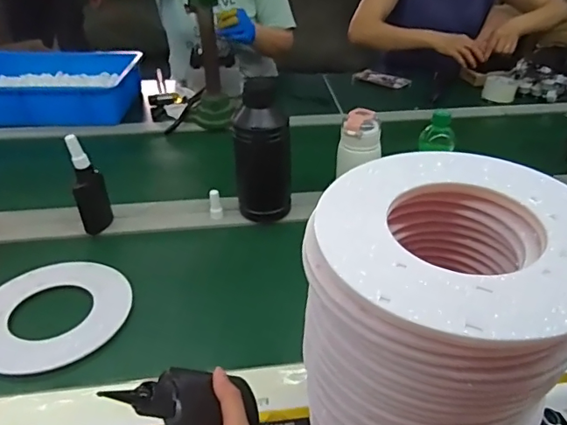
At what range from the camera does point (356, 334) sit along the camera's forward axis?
0.308 meters

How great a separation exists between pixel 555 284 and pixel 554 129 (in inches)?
43.97

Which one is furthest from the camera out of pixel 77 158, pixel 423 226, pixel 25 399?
pixel 77 158

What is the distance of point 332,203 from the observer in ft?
1.138

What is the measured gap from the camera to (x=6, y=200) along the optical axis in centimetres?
107.7

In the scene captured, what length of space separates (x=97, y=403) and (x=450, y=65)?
3.969ft

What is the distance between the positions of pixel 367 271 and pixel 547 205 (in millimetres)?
149

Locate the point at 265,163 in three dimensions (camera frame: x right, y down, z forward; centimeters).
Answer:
(-2.7, -7.7, 79.7)

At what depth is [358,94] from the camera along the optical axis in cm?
141.8

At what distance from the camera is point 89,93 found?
1.143 metres

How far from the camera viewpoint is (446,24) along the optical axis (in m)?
1.594

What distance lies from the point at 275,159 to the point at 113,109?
0.537 metres

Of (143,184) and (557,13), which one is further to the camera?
(557,13)

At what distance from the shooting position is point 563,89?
1.277 metres

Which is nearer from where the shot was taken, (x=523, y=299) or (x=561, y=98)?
(x=523, y=299)

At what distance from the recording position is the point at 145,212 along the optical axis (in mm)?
871

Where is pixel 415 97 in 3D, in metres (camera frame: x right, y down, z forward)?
(0.360, -0.313, 1.355)

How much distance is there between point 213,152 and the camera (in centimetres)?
116.6

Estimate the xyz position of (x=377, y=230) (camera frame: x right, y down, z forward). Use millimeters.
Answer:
(62, 12, 324)

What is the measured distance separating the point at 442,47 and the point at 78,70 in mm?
974

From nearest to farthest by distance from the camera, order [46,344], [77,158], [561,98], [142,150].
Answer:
[46,344] < [77,158] < [142,150] < [561,98]

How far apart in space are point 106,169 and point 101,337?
560mm

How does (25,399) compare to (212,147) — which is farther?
(212,147)
